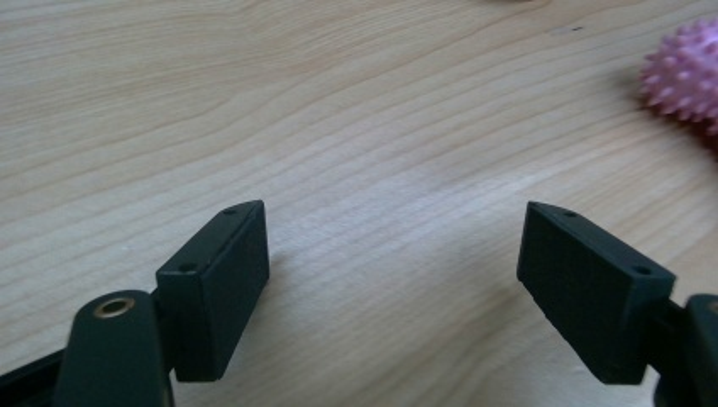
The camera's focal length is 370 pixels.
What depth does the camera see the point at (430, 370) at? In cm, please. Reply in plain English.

Measured from the camera, the point at (430, 370) is 10 cm away.

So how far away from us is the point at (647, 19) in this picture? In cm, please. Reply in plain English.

The range from the camera to the point at (647, 19) is 17 cm.

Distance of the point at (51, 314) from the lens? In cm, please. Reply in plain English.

In this image, the depth of the point at (51, 314) is roughly 10 cm.

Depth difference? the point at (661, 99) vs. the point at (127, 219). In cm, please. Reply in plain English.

The depth of the point at (661, 99) minus the depth of the point at (127, 219) comes out to 2 cm.

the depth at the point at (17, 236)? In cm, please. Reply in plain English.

The camera sees the point at (17, 236) at a depth of 11 cm.

